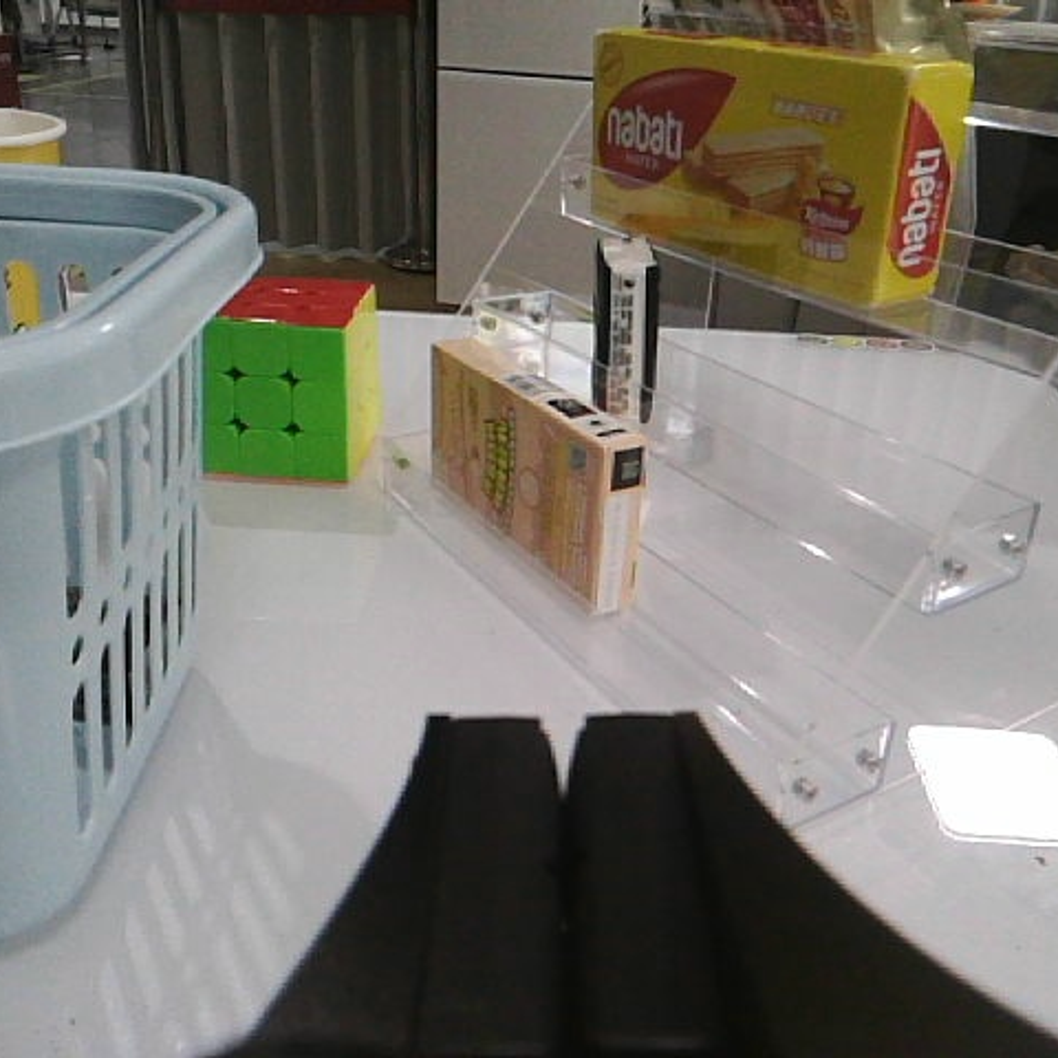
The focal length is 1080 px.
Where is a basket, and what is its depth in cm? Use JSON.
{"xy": [25, 452], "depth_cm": 23.3}
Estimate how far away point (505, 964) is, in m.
0.08
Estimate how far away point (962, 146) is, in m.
0.42
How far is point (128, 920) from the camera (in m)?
0.33
